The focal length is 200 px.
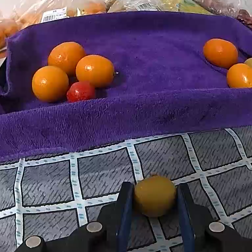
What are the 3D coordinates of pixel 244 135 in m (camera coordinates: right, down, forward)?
(0.100, 0.008, 0.151)

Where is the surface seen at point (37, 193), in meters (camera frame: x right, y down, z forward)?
(-0.061, 0.044, 0.122)

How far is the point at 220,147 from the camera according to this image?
145mm

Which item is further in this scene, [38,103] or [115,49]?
[115,49]

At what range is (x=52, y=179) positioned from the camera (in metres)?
0.13

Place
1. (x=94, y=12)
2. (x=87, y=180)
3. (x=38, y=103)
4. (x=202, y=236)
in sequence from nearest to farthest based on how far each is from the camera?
(x=202, y=236) < (x=87, y=180) < (x=38, y=103) < (x=94, y=12)

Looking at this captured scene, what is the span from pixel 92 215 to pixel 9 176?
7.0 centimetres

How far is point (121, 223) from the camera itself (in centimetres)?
7.9

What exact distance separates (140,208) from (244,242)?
61 mm

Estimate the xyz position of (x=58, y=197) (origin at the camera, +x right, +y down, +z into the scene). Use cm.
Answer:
(-4.5, 4.5, 12.2)

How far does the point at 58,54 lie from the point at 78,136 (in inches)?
4.01

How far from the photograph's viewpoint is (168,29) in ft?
0.92

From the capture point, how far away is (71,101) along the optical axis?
6.31 inches

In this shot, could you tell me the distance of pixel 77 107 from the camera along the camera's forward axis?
128mm

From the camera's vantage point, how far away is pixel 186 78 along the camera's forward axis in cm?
20.2

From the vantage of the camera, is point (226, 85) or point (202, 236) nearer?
point (202, 236)

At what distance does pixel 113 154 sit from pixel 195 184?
0.199ft

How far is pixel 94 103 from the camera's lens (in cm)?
13.0

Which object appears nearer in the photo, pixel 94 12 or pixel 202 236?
pixel 202 236

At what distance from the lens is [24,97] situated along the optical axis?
0.18 m

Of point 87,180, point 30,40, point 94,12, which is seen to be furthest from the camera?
point 94,12

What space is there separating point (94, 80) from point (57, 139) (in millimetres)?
66

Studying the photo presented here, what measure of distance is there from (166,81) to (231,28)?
184mm
